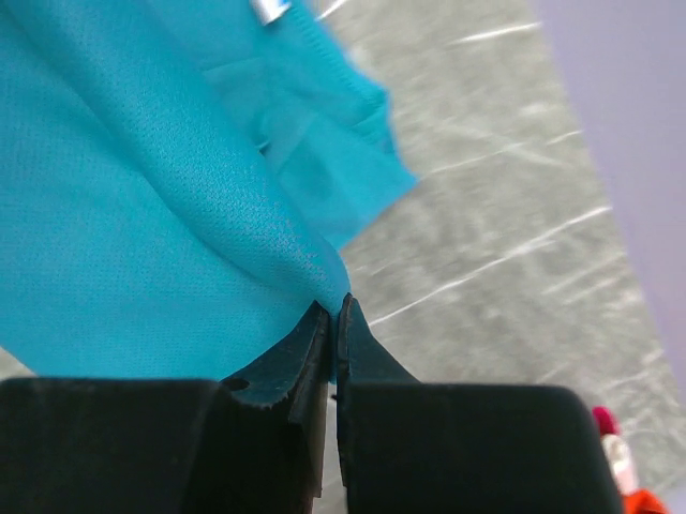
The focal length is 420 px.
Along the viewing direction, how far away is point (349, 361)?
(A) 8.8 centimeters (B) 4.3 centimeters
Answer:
(A)
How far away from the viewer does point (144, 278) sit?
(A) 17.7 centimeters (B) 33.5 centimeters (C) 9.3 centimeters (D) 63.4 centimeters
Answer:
(A)
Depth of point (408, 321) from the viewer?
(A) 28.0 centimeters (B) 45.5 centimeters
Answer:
(A)
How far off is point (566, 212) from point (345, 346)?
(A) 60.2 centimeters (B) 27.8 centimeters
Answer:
(B)
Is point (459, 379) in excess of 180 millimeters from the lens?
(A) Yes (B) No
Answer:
(A)
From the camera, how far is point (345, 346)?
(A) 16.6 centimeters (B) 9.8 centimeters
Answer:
(B)
